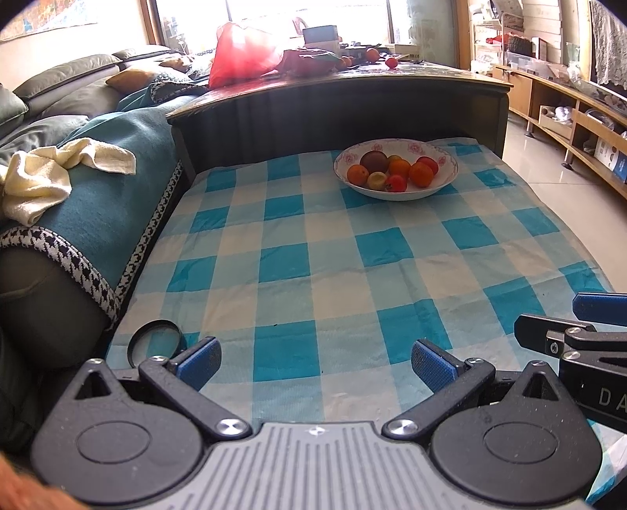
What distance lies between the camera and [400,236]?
0.323m

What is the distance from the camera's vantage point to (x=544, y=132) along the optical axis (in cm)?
119.8

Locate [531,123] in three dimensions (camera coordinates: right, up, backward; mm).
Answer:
(1230, 849, -1159)

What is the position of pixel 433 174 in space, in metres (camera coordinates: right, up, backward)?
(0.170, 0.141, -0.378)

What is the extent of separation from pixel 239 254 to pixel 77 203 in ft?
0.686

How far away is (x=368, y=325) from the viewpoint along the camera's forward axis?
0.249 meters

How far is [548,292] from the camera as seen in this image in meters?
0.228

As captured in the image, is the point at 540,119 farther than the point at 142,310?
Yes

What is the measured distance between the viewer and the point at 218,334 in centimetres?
25.9

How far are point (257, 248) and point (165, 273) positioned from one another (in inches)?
4.77

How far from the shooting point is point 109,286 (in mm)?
271

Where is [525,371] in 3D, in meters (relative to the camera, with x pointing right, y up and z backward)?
(0.071, -0.033, -0.076)

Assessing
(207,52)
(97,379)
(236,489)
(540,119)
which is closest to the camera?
(236,489)

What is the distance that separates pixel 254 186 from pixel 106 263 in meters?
0.264

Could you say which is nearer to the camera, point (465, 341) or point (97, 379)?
point (97, 379)

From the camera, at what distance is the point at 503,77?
3.984 feet

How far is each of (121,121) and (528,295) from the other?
2.020 ft

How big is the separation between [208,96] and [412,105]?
413mm

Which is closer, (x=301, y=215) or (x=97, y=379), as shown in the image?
(x=97, y=379)

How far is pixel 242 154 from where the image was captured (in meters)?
0.487

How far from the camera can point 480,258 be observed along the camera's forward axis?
278mm

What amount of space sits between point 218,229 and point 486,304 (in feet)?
1.109

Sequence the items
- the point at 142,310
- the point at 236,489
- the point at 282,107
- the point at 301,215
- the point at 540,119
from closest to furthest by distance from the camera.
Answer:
the point at 236,489
the point at 142,310
the point at 301,215
the point at 282,107
the point at 540,119
